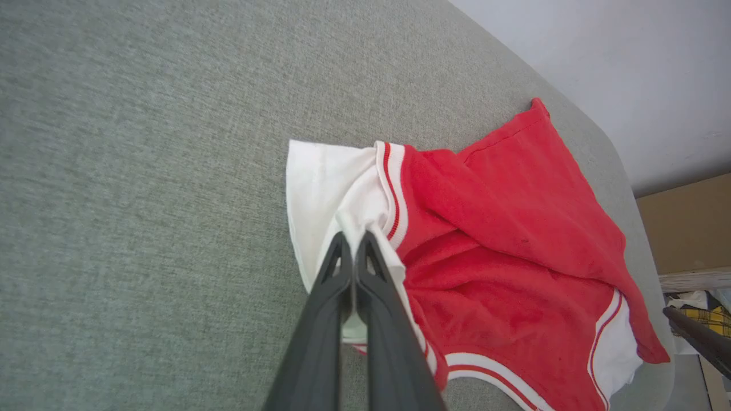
The spot at (655, 133) is farther from the camera than the white sleeve @ (326, 182) by 56 cm.
The real-world distance between the spot at (655, 133) and the white sleeve @ (326, 182) is approximately 98 cm.
Between the spot at (286, 119) and the spot at (129, 224), the greater distance from the camera belongs to the spot at (286, 119).
The depth at the spot at (161, 290) is 11 cm.
Between the spot at (419, 286) and the spot at (49, 194), the one closer to the camera is the spot at (49, 194).
The distance from the camera to the spot at (293, 85) is 16 cm.
